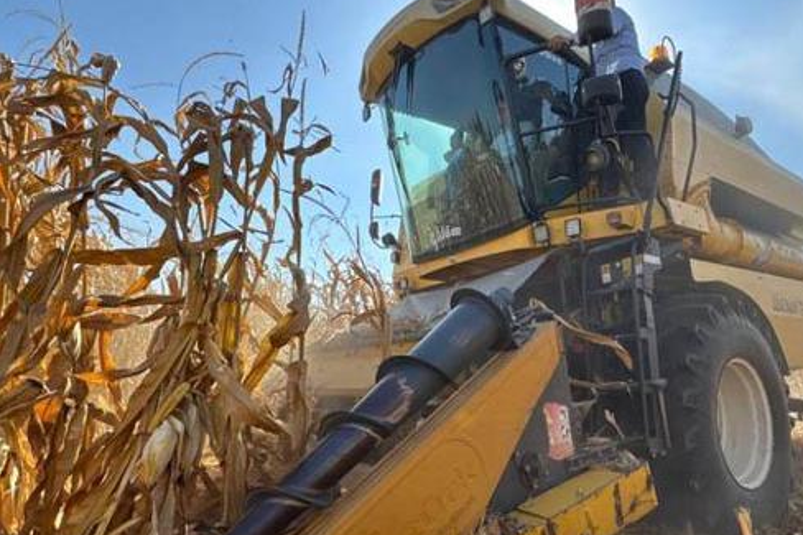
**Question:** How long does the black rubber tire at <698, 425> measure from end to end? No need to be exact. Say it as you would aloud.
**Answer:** Four feet.

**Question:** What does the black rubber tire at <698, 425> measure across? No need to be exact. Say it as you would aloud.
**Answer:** Two feet.

